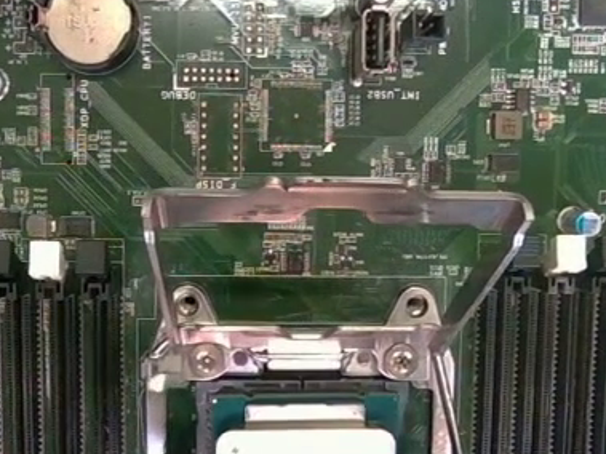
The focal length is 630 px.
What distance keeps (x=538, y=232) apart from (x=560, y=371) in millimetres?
35

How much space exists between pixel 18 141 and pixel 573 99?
5.38 inches

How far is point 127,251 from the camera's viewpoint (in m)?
0.152

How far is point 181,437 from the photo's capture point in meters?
0.155

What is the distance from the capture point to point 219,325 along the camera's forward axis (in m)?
0.154

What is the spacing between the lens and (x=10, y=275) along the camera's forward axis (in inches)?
5.37

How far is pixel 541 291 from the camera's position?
0.519 feet

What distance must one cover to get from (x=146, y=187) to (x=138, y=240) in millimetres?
13

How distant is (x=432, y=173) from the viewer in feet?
0.520

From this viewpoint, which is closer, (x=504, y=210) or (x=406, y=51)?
(x=504, y=210)

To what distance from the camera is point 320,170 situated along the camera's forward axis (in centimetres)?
15.6

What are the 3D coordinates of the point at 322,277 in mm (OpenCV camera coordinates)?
(5, 13, 157)

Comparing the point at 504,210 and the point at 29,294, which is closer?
the point at 504,210

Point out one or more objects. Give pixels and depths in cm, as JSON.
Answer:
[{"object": "motherboard socket", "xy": [303, 374], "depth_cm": 15.5}]

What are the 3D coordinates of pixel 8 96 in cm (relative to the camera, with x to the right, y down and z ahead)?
(-7.1, -3.1, 14.8)

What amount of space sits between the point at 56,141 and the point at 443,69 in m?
0.096

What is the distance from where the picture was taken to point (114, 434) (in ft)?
0.501
